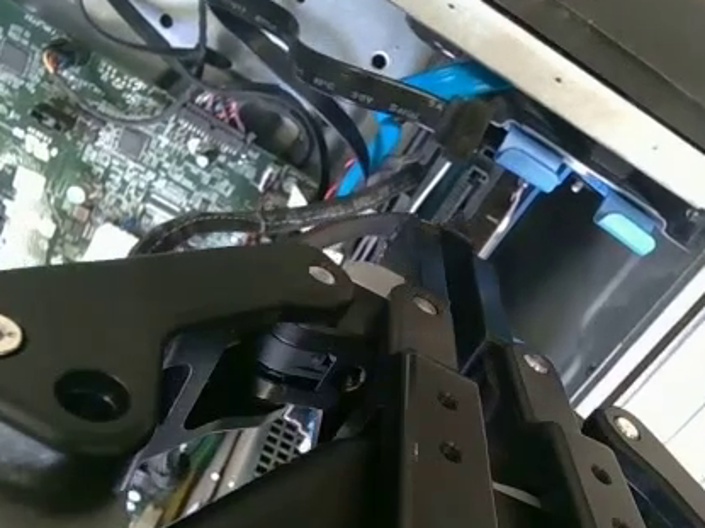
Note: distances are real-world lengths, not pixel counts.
measured distance point <685, 172> to point <405, 379>	0.100m
d(point <634, 53>, point <97, 38>)	0.253m
farther item, point <405, 379> vs point <685, 172>	point <685, 172>
farther object (point <287, 141> | point <634, 53>)	point <287, 141>
measured depth of point <97, 38>	0.317m
point <396, 277> depth	0.134m
point <576, 420> camera range	0.109m
